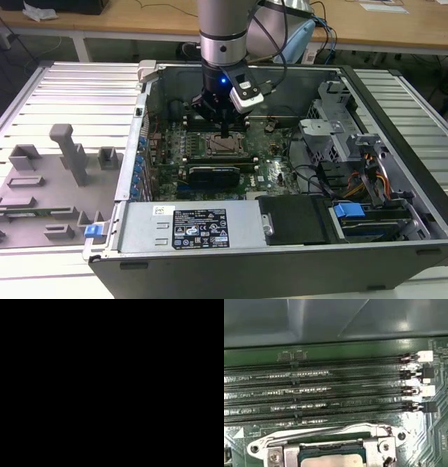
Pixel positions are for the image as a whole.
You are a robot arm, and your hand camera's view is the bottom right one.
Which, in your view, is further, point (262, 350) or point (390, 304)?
point (262, 350)

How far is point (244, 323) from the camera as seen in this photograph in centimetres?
14.5

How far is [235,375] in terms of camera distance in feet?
0.602

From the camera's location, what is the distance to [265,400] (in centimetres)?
18.6

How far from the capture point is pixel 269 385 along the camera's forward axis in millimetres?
186

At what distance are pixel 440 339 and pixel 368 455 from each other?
3.53 inches

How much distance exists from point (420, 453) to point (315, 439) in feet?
0.229

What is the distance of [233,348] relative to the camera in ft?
0.611

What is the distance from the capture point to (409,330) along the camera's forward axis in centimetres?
17.9

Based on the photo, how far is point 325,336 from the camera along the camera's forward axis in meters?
0.170

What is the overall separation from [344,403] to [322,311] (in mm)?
84

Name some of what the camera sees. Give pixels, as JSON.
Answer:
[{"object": "thin wire lever", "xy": [316, 430]}]

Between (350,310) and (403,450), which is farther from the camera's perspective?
(403,450)

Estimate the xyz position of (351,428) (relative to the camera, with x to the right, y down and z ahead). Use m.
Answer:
(0.010, 0.029, 0.192)

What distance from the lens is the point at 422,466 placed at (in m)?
0.201

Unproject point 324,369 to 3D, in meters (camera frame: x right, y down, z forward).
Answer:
(-0.007, -0.008, 0.191)

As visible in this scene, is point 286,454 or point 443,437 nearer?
point 286,454

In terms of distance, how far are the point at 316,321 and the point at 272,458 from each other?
0.092 m
